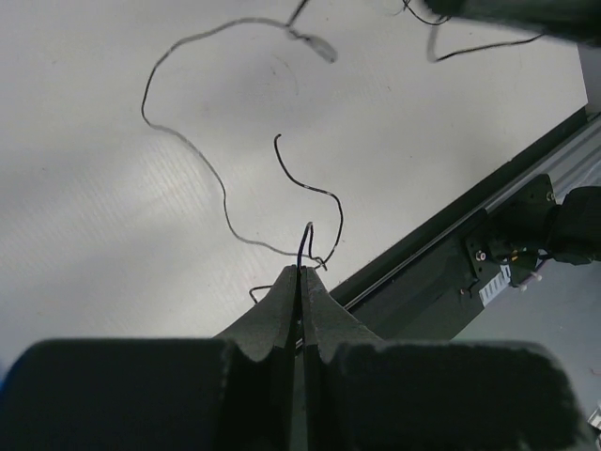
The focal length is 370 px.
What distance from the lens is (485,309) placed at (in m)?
0.528

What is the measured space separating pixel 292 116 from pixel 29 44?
216 mm

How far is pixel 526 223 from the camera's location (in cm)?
48.6

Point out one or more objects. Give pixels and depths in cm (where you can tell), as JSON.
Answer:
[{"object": "thin dark cable", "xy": [223, 194]}, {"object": "counter", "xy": [84, 245], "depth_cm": 30.5}]

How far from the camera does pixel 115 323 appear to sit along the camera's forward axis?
0.325 m

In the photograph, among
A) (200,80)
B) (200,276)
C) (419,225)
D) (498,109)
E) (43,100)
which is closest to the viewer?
(43,100)

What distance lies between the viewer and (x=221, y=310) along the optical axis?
364 millimetres

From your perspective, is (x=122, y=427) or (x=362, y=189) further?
(x=362, y=189)

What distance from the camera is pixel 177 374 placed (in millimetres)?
31

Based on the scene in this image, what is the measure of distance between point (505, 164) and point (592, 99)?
247mm

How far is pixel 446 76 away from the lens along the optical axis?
0.450 m

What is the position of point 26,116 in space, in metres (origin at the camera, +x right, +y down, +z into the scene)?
(-0.205, -0.087, 0.277)

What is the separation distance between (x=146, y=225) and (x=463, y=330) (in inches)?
17.25

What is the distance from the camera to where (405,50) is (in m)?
0.412

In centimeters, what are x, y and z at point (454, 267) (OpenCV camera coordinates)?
(20.9, 4.8, 49.0)

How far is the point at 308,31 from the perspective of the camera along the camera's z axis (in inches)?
14.06

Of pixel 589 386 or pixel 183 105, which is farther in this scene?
pixel 589 386

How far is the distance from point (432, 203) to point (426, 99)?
128mm
